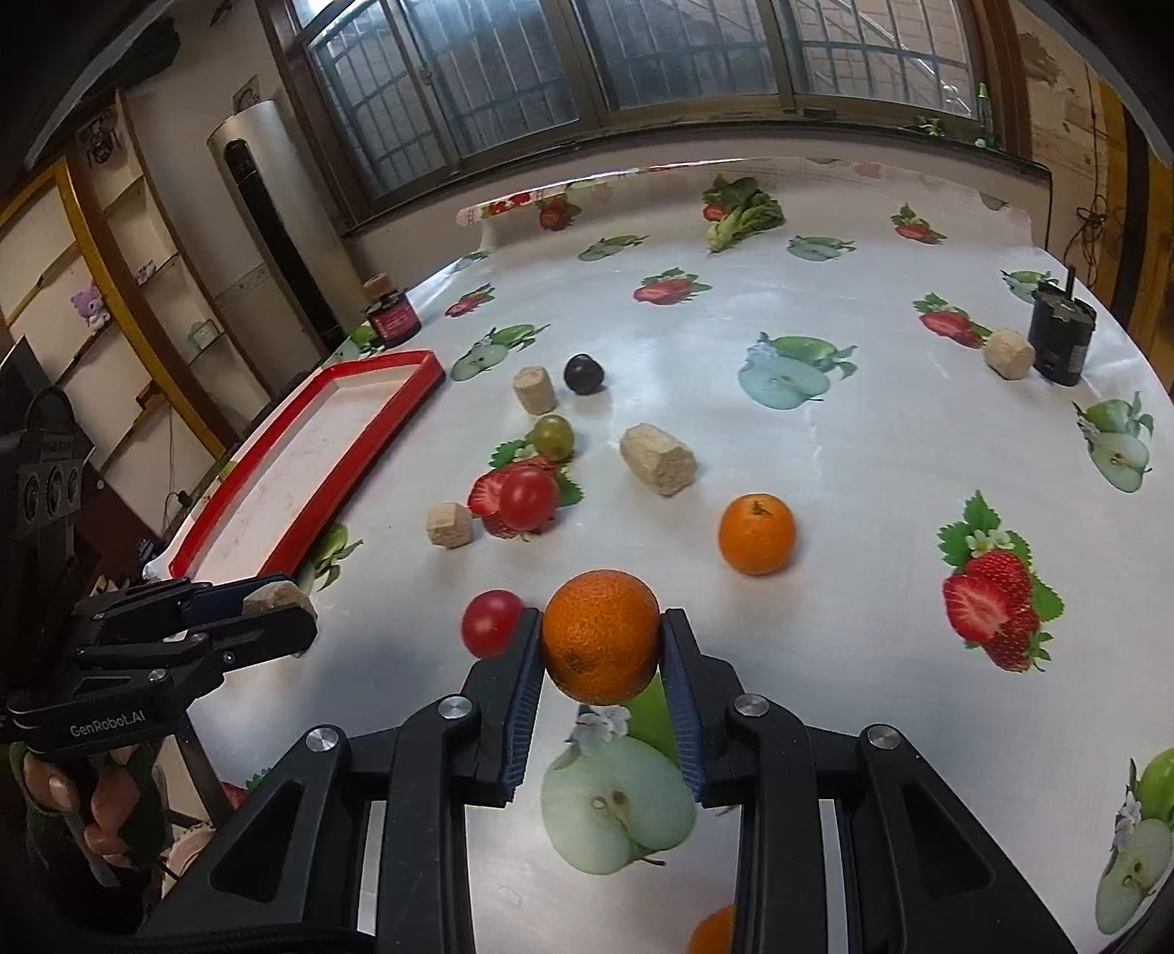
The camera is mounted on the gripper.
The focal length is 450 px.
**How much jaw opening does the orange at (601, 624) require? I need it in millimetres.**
29 mm

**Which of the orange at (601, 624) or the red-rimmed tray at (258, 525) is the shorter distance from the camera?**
the orange

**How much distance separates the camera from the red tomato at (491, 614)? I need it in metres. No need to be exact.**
0.18 m

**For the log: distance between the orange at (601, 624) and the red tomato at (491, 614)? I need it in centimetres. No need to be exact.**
9 cm

